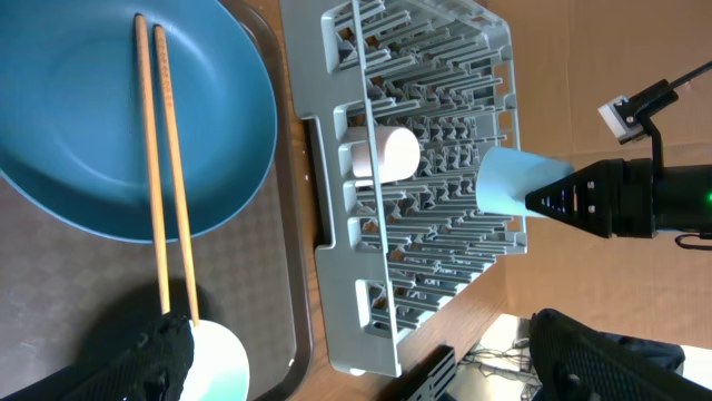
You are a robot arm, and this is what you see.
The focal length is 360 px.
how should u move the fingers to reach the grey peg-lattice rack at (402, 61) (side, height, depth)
2.2 inches to the right, 1.1 inches up, 16.7 inches forward
